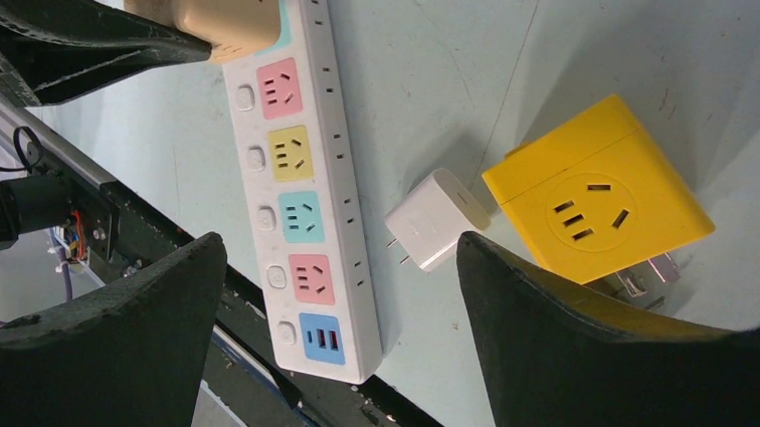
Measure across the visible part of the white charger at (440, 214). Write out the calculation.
True size ≈ 4.7 cm
Endpoints: (403, 245), (469, 192)
Size in the image = sqrt((469 - 403)^2 + (245 - 192)^2) = 85 px
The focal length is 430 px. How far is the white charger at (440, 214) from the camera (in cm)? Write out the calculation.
Depth = focal length * true size / size in the image = 430 * 4.7 / 85 = 23.8 cm
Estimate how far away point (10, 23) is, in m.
0.116
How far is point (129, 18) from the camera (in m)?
0.166
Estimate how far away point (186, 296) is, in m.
0.114
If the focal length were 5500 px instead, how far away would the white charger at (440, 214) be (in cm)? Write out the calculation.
Depth = focal length * true size / size in the image = 5500 * 4.7 / 85 = 304.1 cm
